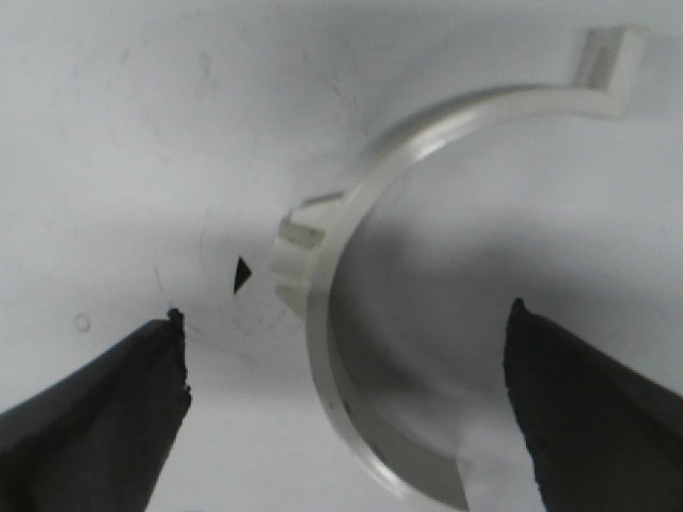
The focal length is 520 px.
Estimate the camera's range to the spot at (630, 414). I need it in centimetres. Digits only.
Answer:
7.6
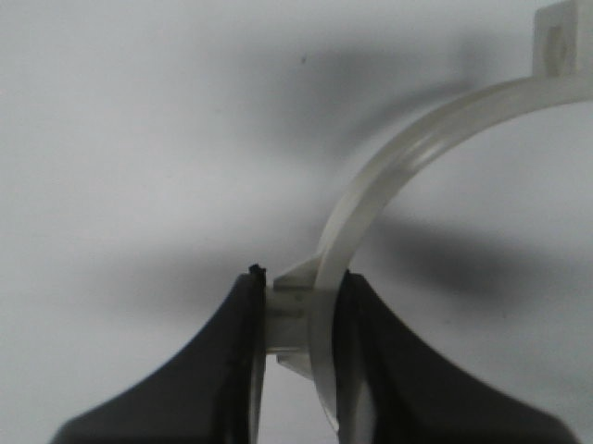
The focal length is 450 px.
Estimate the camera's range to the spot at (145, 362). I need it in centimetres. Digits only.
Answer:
17.6
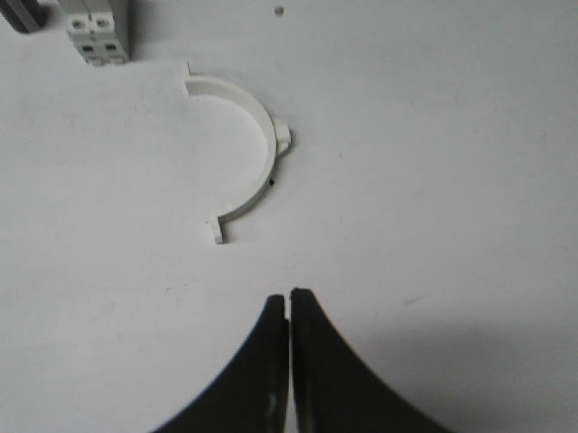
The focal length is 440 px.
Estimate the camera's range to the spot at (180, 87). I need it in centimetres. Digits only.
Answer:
36.9
